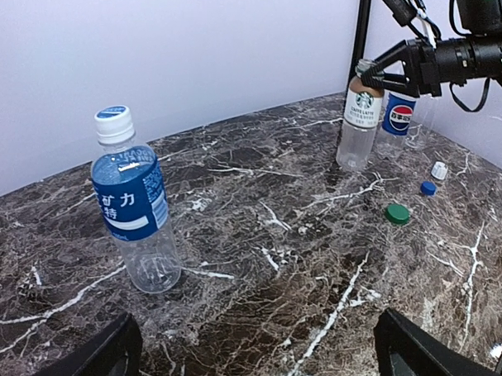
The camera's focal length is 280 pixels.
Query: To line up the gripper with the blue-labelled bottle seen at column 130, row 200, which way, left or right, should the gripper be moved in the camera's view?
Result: Left.
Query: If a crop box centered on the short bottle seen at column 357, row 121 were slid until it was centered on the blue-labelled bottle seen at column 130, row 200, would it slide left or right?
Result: Left.
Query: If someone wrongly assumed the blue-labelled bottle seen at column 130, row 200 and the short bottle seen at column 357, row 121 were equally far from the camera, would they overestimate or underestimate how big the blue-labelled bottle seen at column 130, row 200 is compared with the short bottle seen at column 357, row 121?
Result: Overestimate.
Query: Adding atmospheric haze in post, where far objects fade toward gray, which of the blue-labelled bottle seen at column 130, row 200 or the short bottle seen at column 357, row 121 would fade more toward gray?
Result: The short bottle.
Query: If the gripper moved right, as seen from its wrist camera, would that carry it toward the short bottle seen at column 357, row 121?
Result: Yes.
